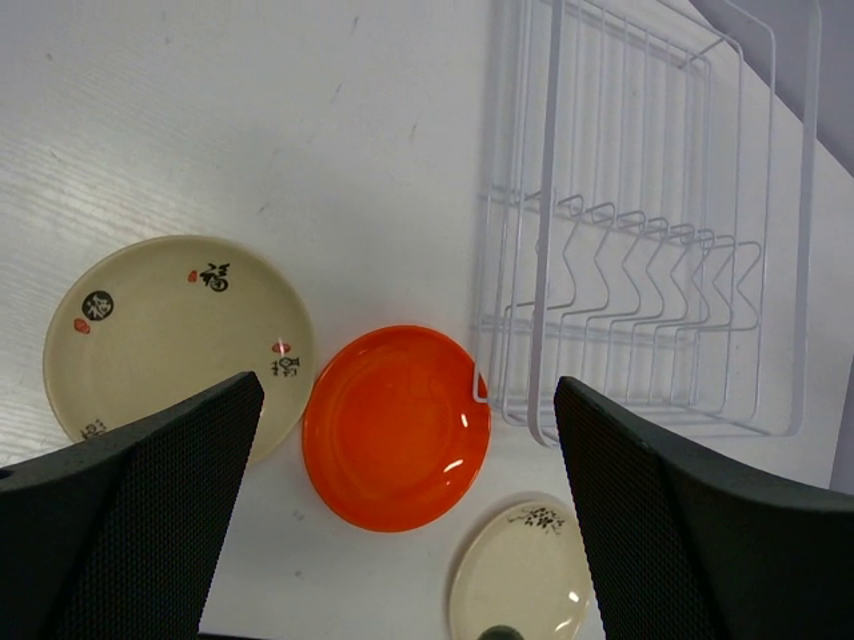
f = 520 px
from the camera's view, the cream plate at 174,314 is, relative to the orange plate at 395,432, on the left.
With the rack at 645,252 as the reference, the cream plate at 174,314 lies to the left in the picture.
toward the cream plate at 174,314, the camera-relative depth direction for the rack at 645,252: closer
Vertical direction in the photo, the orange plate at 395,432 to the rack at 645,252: up.
